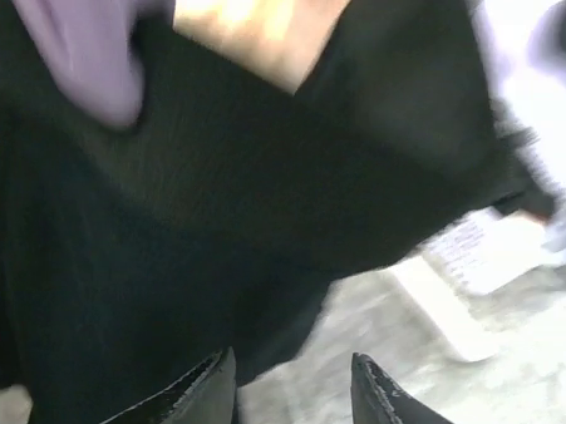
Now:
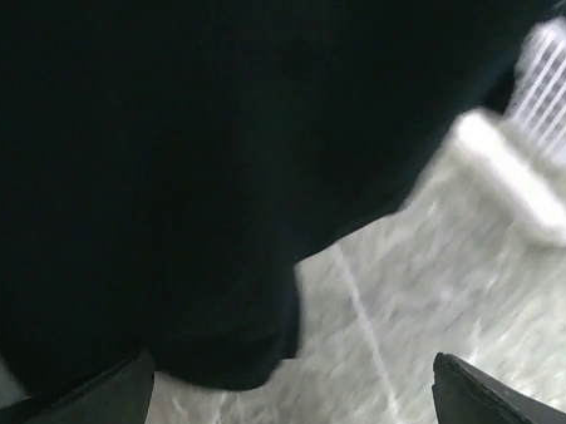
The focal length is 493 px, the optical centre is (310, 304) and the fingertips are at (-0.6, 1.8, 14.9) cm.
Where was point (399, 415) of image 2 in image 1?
out of view
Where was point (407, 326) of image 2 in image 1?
out of view
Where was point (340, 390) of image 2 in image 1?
out of view
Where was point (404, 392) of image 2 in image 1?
out of view
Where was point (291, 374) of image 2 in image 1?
out of view
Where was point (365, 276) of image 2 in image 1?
[303, 387]
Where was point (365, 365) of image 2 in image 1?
out of view
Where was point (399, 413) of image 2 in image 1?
out of view
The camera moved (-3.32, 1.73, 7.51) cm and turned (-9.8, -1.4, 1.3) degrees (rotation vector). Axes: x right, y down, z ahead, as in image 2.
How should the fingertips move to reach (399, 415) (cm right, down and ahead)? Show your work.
In image 1: out of view, so can't triangulate
Depth by eye: about 30.7 cm
Right of the camera = (x - centre x) * depth / focal length = (399 - 310) * 30.7 / 493 = 5.5 cm
Down from the camera = (y - centre y) * depth / focal length = (415 - 304) * 30.7 / 493 = 6.9 cm
From the fingertips = (right, down, depth) - fingertips = (5.5, 6.9, 30.7) - (-0.6, 1.8, 14.9) = (6.1, 5.1, 15.8) cm
Would closing now pinch that exact spot? no
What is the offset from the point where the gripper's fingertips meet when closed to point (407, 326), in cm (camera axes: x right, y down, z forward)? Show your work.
In image 1: out of view, so can't triangulate
Depth by eye: about 33.8 cm
Right of the camera = (x - centre x) * depth / focal length = (407 - 310) * 33.8 / 493 = 6.7 cm
Down from the camera = (y - centre y) * depth / focal length = (326 - 304) * 33.8 / 493 = 1.5 cm
From the fingertips = (right, down, depth) - fingertips = (6.7, 1.5, 33.8) - (-0.6, 1.8, 14.9) = (7.3, -0.3, 18.9) cm
Would closing now pinch that exact spot? no
